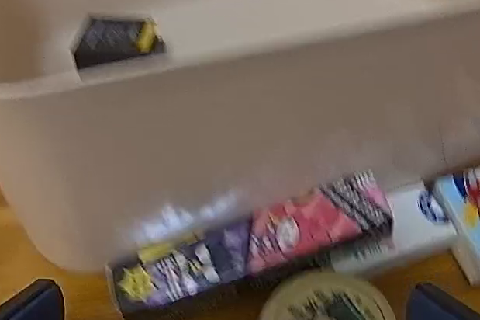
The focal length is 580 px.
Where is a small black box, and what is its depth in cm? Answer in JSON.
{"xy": [117, 41], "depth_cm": 29.6}
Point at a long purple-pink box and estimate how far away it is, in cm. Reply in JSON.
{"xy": [253, 257], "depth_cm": 21.2}
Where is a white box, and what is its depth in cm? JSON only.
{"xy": [400, 238], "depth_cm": 23.5}
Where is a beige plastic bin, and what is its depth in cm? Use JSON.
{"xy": [276, 109], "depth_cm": 18.0}
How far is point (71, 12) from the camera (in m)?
0.338
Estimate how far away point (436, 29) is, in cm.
17.5
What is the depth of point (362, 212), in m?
0.215
